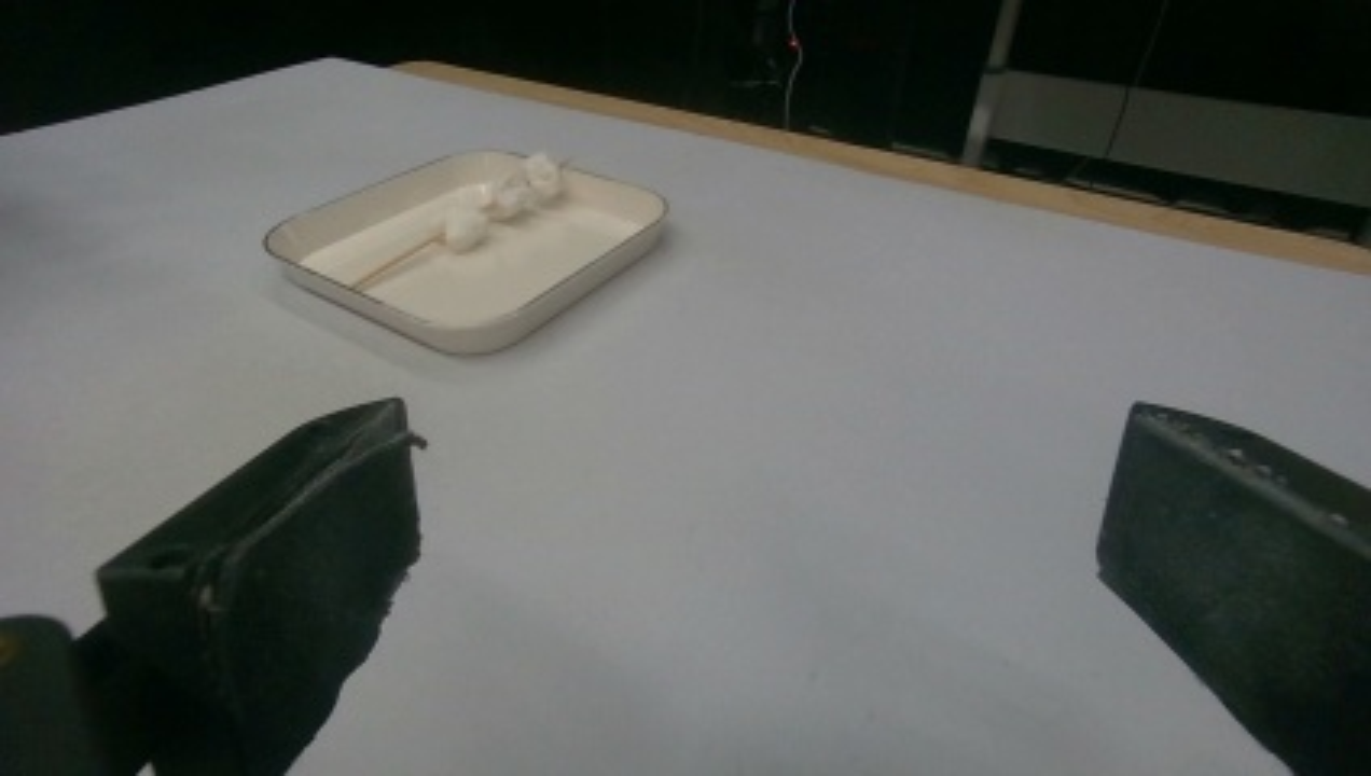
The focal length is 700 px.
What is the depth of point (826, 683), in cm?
17.6
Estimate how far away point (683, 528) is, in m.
0.214
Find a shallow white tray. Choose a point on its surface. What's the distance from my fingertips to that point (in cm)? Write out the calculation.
Where the fingertips would meet: pixel (739, 441), depth ≈ 11.2 cm
Shallow white tray: pixel (470, 299), depth ≈ 31.1 cm
Ahead = object depth − fingertip depth = 31.1 − 11.2 = 19.9 cm
Right of the fingertips ≈ -10.3 cm
Down from the fingertips ≈ -4.9 cm
Distance = √(ahead² + right² + down²) = √(19.9² + (-10.3)² + (-4.9)²) = 22.9 cm
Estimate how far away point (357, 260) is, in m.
0.338
